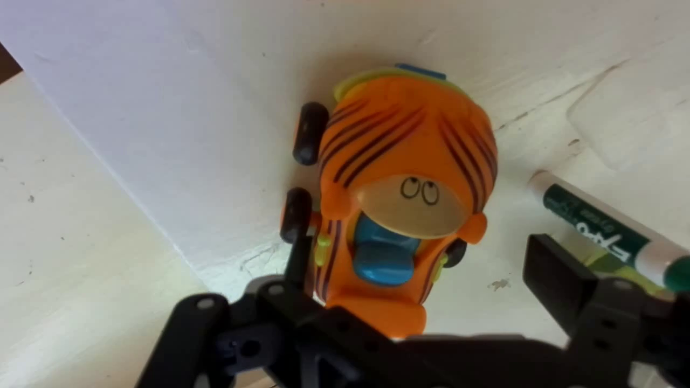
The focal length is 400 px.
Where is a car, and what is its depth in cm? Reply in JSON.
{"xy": [401, 200], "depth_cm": 15.0}
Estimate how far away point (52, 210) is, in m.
0.41
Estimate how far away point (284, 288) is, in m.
0.12
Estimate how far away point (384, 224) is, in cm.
15.0
